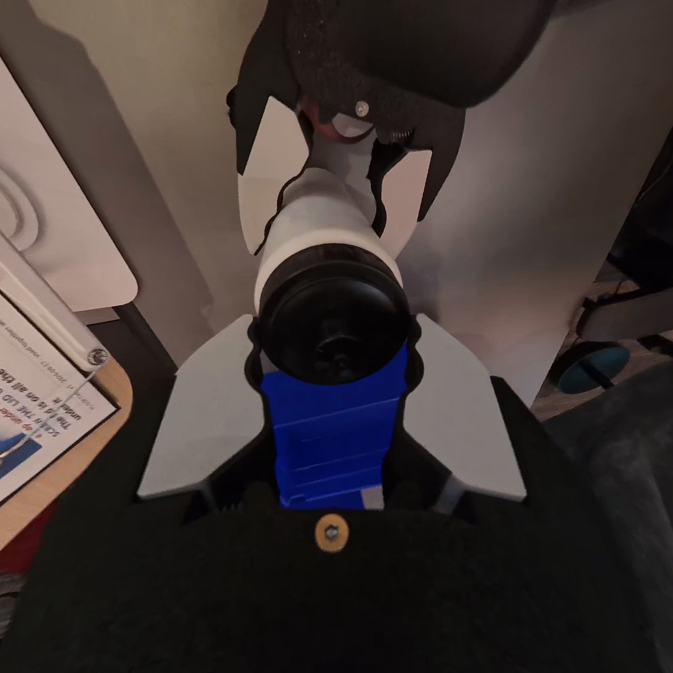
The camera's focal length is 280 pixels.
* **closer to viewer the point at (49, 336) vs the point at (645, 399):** The point at (49, 336)
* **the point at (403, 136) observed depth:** 149mm
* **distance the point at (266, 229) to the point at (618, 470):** 349mm
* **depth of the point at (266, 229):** 179mm
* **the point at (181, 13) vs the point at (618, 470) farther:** The point at (618, 470)
